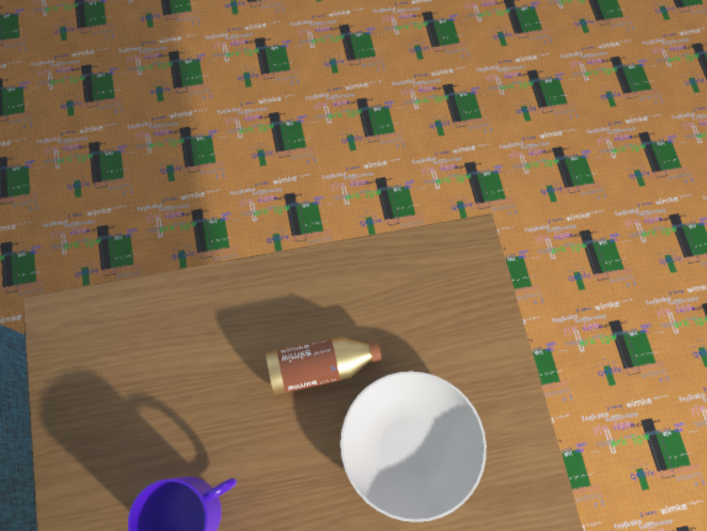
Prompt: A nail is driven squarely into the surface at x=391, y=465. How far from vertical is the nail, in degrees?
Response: 2

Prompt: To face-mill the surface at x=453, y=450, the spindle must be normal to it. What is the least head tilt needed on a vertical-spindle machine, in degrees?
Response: 30

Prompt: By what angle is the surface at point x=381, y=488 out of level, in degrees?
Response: 37

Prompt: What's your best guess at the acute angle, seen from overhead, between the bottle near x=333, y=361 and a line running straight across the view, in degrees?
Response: 13

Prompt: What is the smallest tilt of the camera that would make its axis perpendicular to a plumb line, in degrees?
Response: 71

